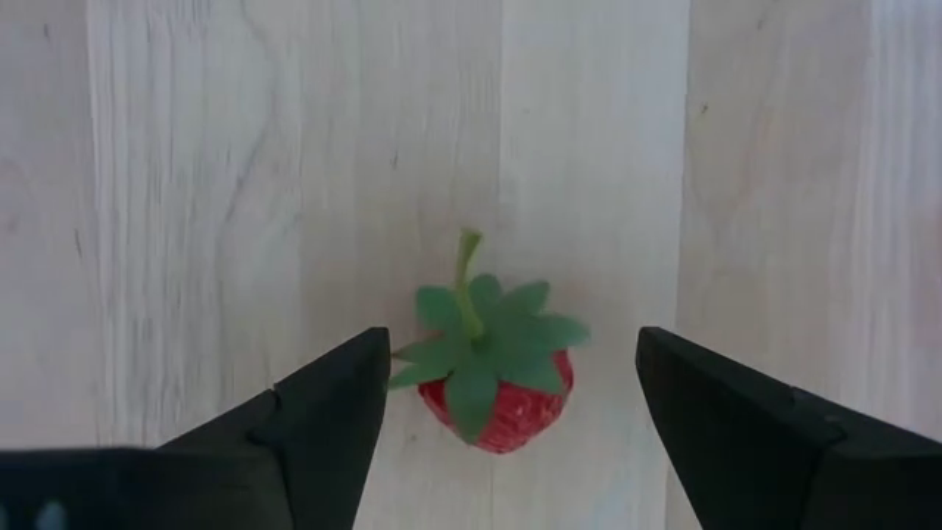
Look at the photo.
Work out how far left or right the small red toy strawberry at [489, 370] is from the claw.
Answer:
0.007 metres left
